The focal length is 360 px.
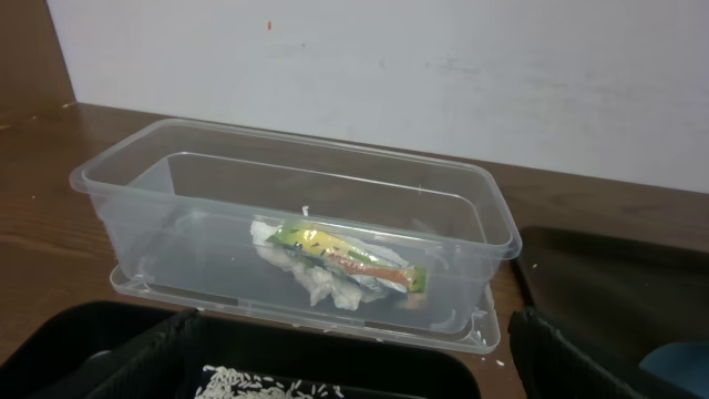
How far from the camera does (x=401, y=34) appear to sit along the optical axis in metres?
0.531

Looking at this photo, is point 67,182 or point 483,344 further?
point 67,182

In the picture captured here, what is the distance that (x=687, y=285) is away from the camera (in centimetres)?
38.9

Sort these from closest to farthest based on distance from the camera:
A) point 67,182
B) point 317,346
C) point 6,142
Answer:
point 317,346 < point 67,182 < point 6,142

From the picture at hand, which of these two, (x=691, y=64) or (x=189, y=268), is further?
(x=691, y=64)

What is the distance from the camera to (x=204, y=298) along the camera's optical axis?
30.5 cm

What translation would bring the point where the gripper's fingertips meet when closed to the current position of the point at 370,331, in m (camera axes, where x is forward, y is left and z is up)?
(0.195, -0.012, -0.073)

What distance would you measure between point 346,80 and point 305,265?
379mm

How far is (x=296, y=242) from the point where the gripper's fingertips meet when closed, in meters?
0.171

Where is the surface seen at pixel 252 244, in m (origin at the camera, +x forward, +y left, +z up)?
(0.266, 0.078, -0.033)

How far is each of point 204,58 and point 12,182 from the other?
306mm

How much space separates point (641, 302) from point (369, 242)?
30.6cm

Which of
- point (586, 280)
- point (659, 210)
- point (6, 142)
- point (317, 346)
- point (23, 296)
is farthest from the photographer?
point (659, 210)

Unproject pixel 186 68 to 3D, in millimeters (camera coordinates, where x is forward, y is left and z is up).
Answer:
(588, 281, 217)

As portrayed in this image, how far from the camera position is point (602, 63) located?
523 millimetres

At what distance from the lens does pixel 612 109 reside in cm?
55.4

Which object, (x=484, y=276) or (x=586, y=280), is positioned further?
(x=586, y=280)

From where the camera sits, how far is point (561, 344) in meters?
0.074

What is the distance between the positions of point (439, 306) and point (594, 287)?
0.199m

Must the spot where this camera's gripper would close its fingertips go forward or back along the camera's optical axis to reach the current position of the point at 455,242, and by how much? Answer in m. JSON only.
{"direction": "forward", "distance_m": 0.144}

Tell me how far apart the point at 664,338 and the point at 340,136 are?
489mm

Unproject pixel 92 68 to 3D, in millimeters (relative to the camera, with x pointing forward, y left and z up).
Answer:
(603, 449, 224)

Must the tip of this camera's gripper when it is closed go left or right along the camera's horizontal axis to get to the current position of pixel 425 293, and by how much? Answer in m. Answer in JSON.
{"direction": "right", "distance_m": 0.054}

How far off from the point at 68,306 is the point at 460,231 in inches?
13.76

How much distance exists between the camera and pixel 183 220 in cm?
25.9

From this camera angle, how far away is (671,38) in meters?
0.499

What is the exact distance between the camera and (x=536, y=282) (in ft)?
1.200
